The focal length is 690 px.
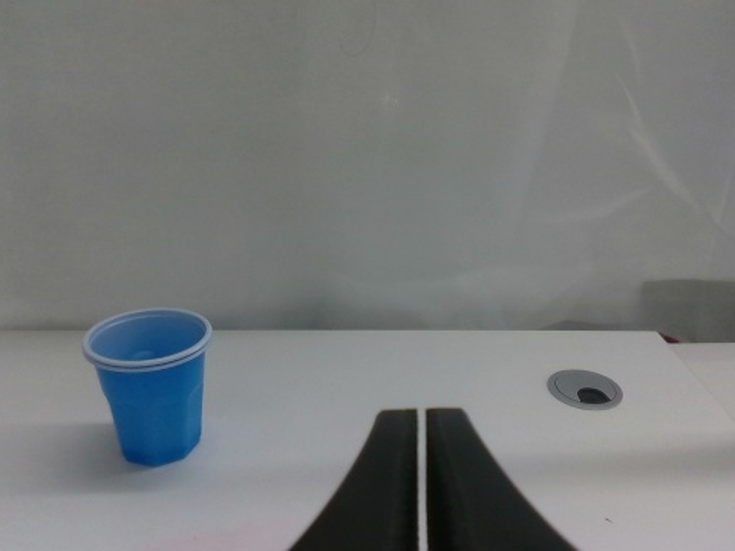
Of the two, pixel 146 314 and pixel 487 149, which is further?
pixel 487 149

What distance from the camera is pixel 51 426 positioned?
0.468m

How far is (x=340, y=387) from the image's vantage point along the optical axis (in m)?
0.521

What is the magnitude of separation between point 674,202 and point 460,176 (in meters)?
0.208

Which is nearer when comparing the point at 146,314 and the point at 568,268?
the point at 146,314

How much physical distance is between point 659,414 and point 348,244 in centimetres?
28.5

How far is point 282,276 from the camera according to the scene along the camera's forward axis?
614 millimetres

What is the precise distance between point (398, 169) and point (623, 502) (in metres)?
0.314

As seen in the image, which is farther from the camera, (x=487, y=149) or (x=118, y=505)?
(x=487, y=149)

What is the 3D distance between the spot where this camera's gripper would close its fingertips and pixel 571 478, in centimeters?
34.5

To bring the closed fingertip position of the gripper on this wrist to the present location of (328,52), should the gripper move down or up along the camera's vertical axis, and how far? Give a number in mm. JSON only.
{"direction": "up", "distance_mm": 206}

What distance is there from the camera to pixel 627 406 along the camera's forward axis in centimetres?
51.0

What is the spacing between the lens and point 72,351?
22.18 inches

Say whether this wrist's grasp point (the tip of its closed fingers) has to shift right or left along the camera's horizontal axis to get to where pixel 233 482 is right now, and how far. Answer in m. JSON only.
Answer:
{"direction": "left", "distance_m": 0.091}

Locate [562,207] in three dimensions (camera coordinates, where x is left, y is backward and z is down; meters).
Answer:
(-0.176, -0.620, -0.062)

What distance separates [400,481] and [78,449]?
411mm

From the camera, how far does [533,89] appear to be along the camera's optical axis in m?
0.573

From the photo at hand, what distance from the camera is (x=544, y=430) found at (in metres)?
0.476

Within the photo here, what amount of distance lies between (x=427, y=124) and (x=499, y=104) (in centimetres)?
6.2

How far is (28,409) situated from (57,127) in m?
0.214

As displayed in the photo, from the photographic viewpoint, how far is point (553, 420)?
48.8 centimetres

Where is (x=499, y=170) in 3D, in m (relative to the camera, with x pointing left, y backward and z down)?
(-0.115, -0.598, -0.091)

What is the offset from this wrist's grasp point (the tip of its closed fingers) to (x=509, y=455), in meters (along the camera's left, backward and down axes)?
(-0.082, -0.331, 0.085)

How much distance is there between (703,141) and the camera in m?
0.613

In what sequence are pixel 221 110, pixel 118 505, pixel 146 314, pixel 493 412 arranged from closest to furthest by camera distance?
pixel 118 505, pixel 146 314, pixel 493 412, pixel 221 110

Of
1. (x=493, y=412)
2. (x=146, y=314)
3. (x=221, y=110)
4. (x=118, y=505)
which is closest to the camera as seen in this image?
(x=118, y=505)

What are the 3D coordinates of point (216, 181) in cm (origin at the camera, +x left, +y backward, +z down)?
(12.4, -57.4, -7.7)
